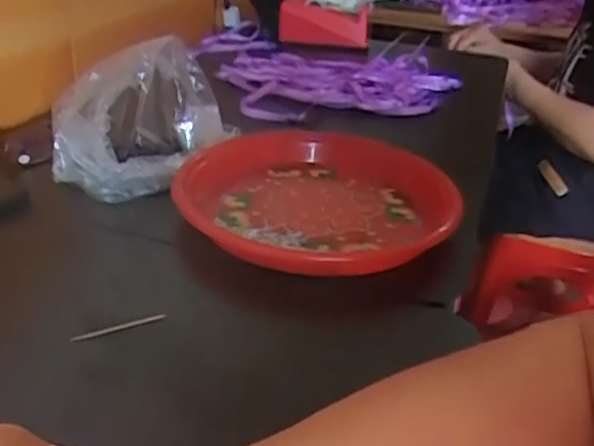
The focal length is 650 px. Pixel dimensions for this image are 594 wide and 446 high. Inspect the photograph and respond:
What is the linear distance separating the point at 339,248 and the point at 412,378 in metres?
0.21

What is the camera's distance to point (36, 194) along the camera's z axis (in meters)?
0.56

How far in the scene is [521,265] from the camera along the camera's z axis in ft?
3.99

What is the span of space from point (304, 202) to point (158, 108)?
169 millimetres

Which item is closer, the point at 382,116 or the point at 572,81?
the point at 382,116

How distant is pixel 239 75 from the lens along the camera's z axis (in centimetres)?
86.2

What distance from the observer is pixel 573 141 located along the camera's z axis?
116.8cm

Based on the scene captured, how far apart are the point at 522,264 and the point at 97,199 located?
889mm

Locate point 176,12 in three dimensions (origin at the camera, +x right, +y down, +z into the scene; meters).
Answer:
(-0.213, -0.371, 1.157)

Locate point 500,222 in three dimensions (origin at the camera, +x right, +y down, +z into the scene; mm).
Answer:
(355, -1, 1140)

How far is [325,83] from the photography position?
2.734 ft

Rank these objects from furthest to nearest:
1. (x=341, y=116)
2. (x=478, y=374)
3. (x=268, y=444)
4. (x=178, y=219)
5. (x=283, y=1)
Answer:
1. (x=283, y=1)
2. (x=341, y=116)
3. (x=178, y=219)
4. (x=478, y=374)
5. (x=268, y=444)

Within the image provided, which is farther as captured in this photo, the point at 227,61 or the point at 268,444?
the point at 227,61

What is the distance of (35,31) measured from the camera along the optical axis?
0.72m

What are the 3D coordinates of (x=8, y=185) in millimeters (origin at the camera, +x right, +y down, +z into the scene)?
(-254, -33, 577)

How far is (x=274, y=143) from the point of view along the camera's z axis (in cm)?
64.9

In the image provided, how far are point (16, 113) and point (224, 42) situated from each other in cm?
43.7

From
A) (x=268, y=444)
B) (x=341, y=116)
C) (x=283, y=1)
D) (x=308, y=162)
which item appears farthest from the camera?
(x=283, y=1)

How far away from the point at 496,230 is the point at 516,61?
33.2 centimetres

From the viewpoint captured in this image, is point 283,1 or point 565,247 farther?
point 565,247

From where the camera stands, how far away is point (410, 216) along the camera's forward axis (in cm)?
57.9

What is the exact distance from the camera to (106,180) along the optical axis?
531 mm

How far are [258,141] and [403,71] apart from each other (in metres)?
0.35
